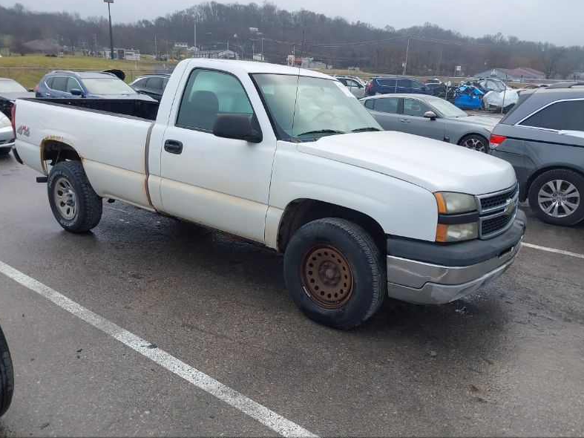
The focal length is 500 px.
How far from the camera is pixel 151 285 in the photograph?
445cm

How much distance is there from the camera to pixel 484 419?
9.27 ft

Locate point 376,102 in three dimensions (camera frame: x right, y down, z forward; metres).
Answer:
(2.10, -2.89, 12.29)

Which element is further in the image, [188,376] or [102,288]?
[102,288]

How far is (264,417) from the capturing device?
2.77 m

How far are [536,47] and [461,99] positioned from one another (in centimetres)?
484

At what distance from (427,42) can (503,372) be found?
923 inches

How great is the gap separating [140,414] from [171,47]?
6.69 meters

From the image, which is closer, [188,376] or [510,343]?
[188,376]

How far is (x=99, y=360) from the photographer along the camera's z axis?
3.26m

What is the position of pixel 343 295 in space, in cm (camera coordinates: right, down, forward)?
(38, 57, 366)

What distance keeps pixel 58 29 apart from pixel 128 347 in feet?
202

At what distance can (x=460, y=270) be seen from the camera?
3236 millimetres

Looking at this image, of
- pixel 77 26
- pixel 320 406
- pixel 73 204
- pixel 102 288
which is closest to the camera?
pixel 320 406

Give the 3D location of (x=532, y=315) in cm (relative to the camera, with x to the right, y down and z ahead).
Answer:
(200, 81, 412)

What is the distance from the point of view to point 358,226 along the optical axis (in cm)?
361

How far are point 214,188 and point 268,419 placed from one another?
2.07 metres

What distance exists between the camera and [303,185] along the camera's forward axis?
369 centimetres

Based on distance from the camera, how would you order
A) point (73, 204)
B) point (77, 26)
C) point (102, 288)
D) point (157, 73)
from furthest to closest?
point (77, 26) > point (157, 73) > point (73, 204) > point (102, 288)

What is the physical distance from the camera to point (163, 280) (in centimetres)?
459

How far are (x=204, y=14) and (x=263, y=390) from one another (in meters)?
5.86

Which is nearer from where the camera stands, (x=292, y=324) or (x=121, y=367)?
(x=121, y=367)

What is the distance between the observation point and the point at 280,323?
3853mm
